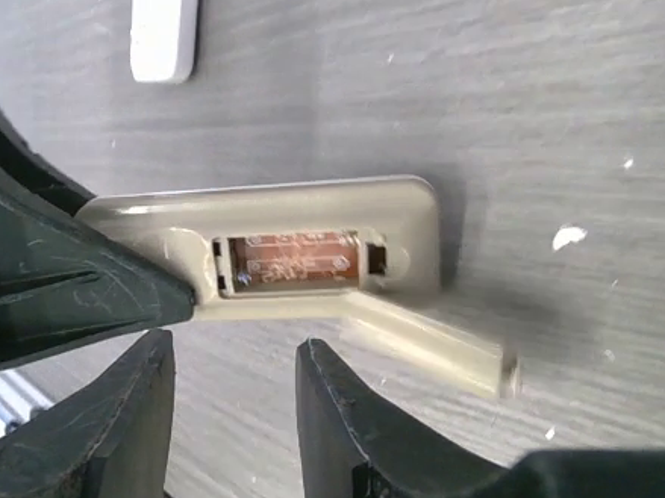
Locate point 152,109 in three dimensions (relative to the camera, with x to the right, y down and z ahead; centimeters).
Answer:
(-11.0, -8.5, 39.2)

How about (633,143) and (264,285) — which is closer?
(633,143)

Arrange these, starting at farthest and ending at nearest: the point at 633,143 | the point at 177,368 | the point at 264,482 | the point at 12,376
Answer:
the point at 12,376 > the point at 177,368 > the point at 264,482 > the point at 633,143

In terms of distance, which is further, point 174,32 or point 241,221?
point 174,32

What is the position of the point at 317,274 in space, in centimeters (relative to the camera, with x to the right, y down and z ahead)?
(-0.6, 0.9, 23.2)

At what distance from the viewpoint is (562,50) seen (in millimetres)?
211

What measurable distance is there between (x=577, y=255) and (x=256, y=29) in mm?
188

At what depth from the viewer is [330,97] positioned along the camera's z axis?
0.926 ft

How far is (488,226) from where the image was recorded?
0.231 metres

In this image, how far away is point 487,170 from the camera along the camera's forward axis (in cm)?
23.1

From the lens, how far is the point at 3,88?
1.936ft

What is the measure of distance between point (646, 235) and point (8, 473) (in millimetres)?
179

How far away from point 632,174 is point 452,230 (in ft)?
0.204

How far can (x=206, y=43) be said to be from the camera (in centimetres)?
34.8

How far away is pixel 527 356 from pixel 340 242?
0.235ft

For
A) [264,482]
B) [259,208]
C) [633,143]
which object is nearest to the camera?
[633,143]

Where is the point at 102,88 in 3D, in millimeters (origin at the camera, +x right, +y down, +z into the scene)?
(-160, -111, 441)

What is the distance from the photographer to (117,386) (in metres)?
0.105

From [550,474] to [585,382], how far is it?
0.612 ft

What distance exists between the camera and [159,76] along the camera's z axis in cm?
35.2

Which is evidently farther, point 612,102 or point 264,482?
point 264,482

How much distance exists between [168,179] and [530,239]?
0.230m

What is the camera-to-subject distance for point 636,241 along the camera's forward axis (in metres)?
0.197
